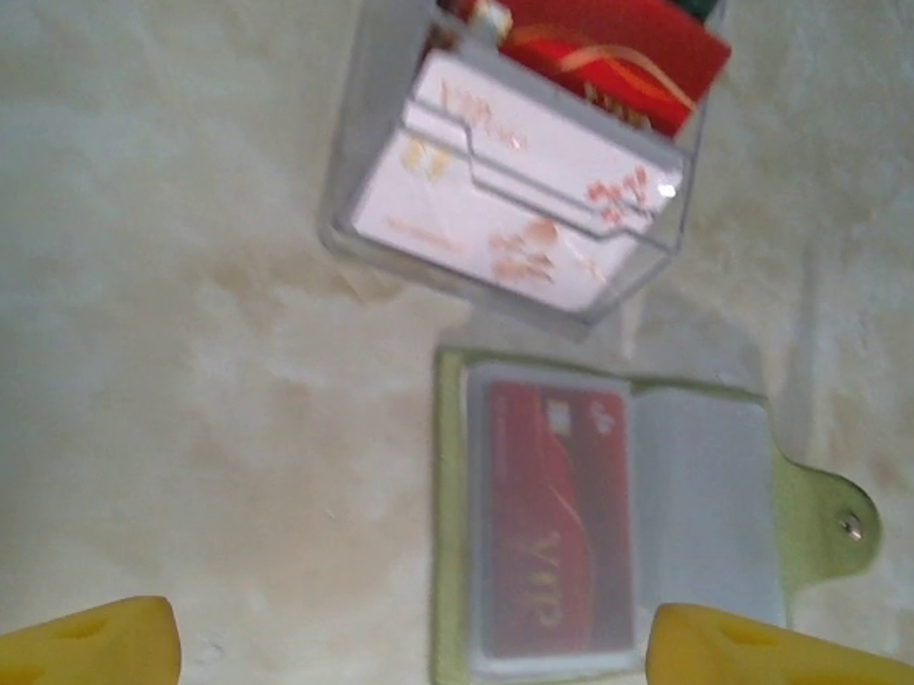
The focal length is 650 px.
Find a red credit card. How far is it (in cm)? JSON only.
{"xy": [557, 581], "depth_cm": 20.5}
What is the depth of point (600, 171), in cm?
19.7
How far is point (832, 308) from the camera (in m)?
0.324
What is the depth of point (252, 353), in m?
0.186
